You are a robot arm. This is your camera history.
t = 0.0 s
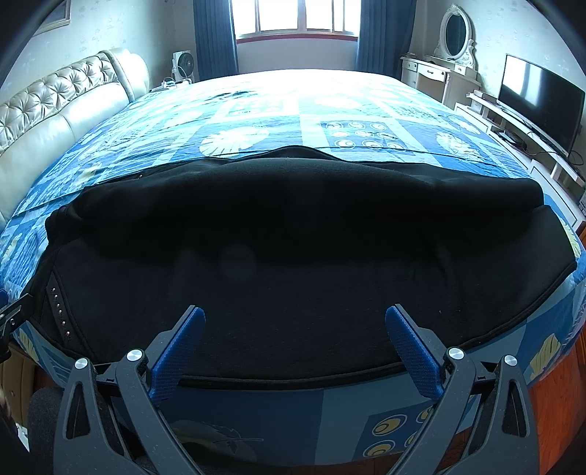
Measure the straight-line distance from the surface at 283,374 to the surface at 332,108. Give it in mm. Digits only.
551
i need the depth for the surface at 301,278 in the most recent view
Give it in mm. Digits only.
163
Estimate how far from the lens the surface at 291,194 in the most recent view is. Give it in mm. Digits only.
190
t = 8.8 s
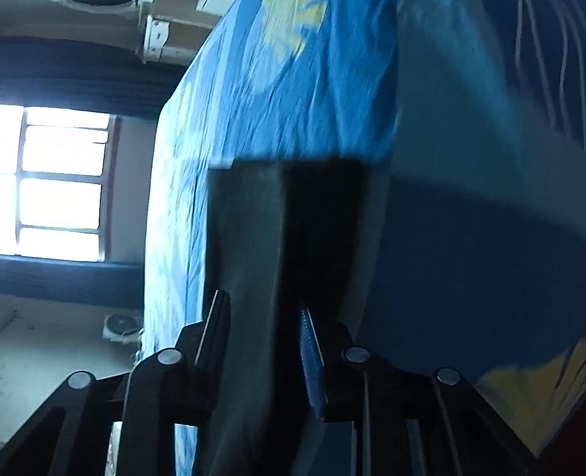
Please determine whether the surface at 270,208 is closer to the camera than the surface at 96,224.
yes
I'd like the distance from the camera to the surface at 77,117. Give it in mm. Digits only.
2477
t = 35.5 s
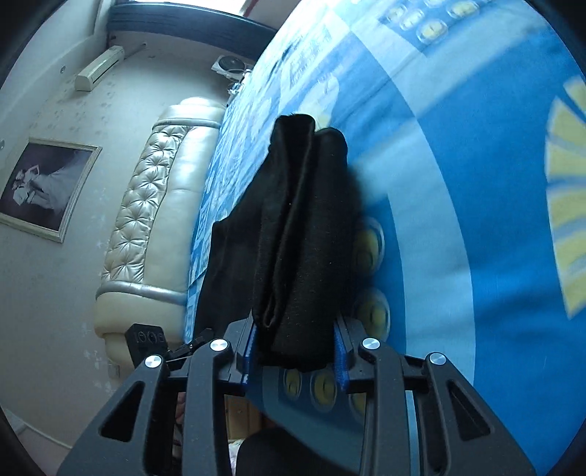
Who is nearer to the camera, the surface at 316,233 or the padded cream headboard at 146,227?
surface at 316,233
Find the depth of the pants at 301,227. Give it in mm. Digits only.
112
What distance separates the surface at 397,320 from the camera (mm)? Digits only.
111
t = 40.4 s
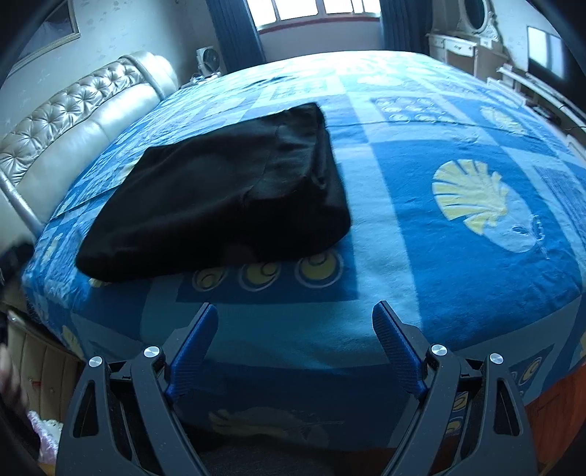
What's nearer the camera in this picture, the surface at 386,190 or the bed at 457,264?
bed at 457,264
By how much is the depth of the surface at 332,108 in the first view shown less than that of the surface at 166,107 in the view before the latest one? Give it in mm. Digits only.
934
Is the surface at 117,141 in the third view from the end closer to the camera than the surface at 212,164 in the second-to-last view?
no
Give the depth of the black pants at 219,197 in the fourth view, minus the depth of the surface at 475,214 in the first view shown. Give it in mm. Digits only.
-36
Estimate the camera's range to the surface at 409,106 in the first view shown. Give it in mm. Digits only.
553
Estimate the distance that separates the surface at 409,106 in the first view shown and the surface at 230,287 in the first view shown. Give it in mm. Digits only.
745
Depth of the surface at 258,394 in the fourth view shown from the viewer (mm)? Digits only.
118
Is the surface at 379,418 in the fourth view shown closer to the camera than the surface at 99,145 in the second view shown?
yes
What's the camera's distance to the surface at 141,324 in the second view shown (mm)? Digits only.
2762
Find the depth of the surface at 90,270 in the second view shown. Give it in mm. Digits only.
2675
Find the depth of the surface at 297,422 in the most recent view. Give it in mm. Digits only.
104
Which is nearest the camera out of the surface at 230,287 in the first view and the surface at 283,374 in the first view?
surface at 283,374 in the first view
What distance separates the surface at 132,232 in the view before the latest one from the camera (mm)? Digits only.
1040
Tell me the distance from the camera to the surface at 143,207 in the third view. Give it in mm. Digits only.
1109
